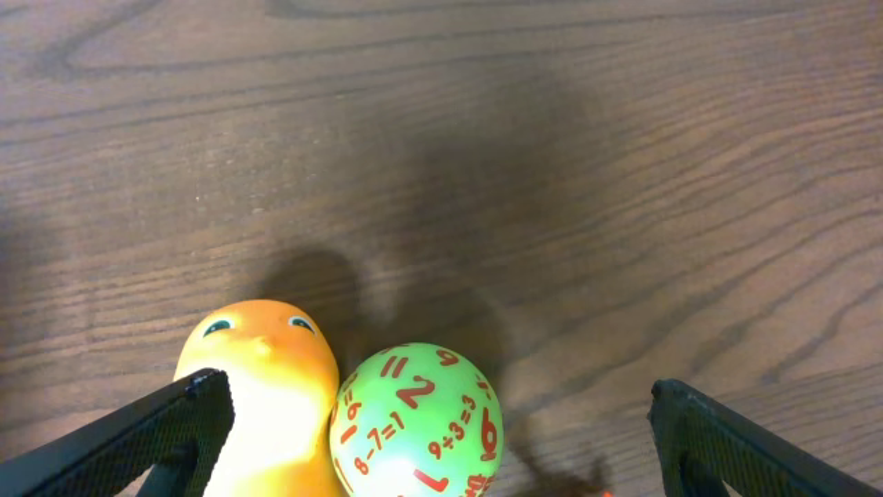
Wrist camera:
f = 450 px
Always grabbing the leftmost remaining item in view, which of the yellow duck located at column 258, row 340 or the green numbered ball located at column 415, row 414 gets picked second?
=> the green numbered ball
If the arm must stay on the far side of the yellow duck located at column 258, row 340 from the green numbered ball located at column 415, row 414, which side of the yellow duck located at column 258, row 340 should it be on, right or left?
=> left
